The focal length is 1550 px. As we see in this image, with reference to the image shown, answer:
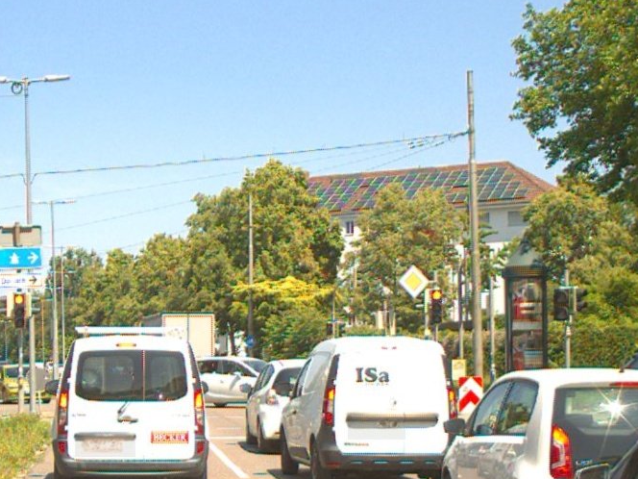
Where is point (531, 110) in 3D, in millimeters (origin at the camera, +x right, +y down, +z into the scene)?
(7226, -4177, 54815)

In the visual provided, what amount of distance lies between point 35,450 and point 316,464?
744cm

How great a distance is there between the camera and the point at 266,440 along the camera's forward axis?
25.8 m

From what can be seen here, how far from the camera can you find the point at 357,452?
18.1 meters

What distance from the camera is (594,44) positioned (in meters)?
53.8

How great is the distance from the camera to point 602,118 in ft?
186

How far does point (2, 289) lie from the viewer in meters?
40.5

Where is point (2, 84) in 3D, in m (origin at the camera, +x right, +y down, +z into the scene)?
(-8.39, -3.95, 40.99)

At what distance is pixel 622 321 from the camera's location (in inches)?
2949

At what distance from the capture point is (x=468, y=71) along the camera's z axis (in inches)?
2163

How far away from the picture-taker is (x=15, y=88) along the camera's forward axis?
4120cm

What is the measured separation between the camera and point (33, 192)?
41.0 metres

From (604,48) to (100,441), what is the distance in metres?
38.4

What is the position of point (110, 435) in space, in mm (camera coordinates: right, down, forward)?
(-2288, 2045, 16892)
